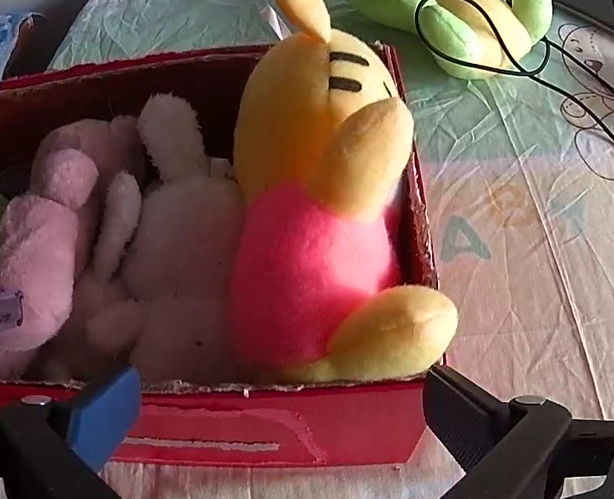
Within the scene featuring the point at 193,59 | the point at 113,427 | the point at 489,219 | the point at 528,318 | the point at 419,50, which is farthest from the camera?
the point at 419,50

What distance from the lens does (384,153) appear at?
0.602ft

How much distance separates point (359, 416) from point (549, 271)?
0.201 m

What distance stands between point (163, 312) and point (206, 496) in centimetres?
11.1

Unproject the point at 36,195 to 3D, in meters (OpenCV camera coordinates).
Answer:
(-0.115, -0.023, 0.215)

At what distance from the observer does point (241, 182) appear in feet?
0.816

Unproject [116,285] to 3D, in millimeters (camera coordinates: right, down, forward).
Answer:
(-90, 17, 251)

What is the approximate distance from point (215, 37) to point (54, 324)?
0.389m

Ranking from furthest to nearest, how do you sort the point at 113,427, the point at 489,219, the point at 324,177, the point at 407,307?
the point at 489,219 → the point at 324,177 → the point at 407,307 → the point at 113,427

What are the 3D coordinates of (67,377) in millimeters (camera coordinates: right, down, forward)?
(-109, 60, 233)

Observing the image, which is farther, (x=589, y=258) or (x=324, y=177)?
(x=589, y=258)

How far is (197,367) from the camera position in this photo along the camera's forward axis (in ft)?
0.765

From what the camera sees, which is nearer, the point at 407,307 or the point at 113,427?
the point at 113,427

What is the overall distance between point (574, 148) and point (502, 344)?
7.32 inches

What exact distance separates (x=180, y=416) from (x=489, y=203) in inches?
10.46

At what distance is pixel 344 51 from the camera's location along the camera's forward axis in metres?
0.210

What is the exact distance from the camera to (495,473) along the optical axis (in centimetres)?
7.1

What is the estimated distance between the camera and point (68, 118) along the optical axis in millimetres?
307

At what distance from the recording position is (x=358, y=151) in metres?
0.183

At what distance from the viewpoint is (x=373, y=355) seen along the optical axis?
0.172 metres

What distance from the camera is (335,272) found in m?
0.191

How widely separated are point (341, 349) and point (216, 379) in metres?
0.078

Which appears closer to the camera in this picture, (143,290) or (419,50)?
(143,290)
